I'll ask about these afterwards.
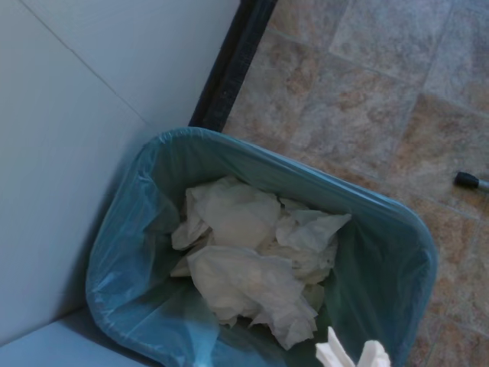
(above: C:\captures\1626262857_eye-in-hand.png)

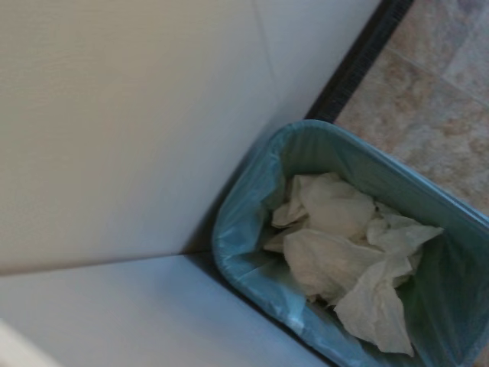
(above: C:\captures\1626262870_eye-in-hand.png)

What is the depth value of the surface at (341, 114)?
About 130.1 cm
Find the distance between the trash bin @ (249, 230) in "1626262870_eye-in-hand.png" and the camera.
About 80.5 cm
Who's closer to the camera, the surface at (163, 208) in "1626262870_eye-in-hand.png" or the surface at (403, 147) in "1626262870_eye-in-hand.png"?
The surface at (163, 208) in "1626262870_eye-in-hand.png"
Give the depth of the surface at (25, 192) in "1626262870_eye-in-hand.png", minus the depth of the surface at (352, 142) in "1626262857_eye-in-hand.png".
-88.8 cm
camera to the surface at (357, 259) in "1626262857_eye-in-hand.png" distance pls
About 79.8 cm
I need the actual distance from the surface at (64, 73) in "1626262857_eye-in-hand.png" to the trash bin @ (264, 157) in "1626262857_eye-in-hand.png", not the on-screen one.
About 29.9 cm
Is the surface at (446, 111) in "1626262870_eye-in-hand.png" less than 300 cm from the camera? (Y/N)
Y
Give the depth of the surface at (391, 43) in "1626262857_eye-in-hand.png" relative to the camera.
About 122.0 cm
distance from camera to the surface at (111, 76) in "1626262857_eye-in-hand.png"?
About 50.7 cm
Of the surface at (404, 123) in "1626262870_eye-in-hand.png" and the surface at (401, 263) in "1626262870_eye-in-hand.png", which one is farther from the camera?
The surface at (404, 123) in "1626262870_eye-in-hand.png"
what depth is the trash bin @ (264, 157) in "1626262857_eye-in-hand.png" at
About 63.7 cm
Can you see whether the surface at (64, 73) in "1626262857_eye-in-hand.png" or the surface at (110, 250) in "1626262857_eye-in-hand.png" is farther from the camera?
The surface at (110, 250) in "1626262857_eye-in-hand.png"
